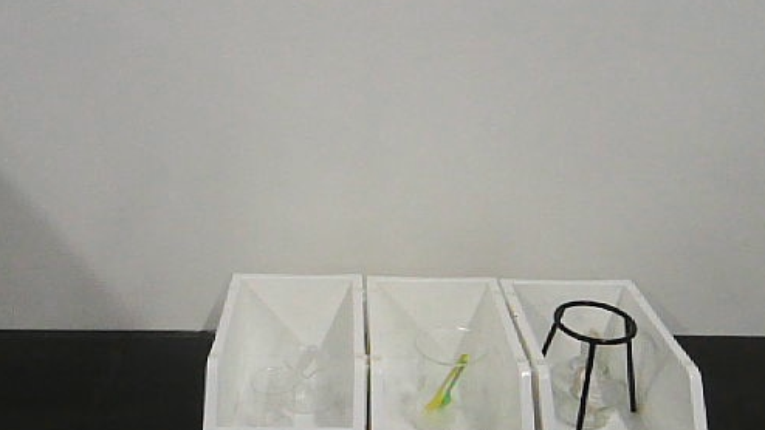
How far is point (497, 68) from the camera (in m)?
0.859
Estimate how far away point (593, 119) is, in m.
0.885
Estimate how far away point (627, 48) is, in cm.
85.6
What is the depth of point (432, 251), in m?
0.951
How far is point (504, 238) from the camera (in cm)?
93.8
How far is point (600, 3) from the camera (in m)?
0.833
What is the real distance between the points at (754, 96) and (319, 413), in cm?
61.4
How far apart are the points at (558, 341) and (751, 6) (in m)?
0.425
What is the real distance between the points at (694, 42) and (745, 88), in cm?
8.6
